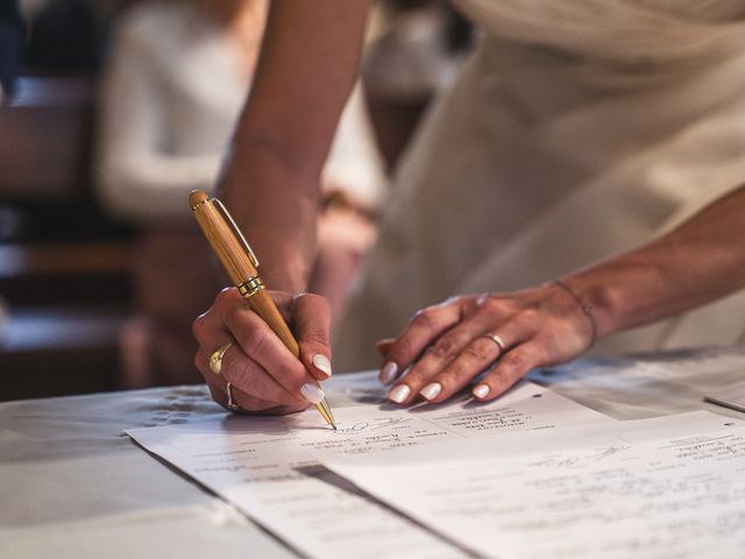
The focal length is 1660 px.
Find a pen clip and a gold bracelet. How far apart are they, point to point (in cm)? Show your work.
Pen clip: pixel (236, 232), depth ≈ 77.5 cm
Gold bracelet: pixel (582, 305), depth ≈ 90.5 cm
Gap in the image plane ≈ 18.2 cm
Depth gap = 90.5 − 77.5 = 13.0 cm
Total distance = √(gap in the image plane² + depth gap²) = √(18.2² + 13.0²) = 22.4 cm
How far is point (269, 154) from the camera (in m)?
0.97
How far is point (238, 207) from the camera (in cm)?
93.1
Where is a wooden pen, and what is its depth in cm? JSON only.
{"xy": [245, 271], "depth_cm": 76.8}
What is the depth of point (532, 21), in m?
1.09
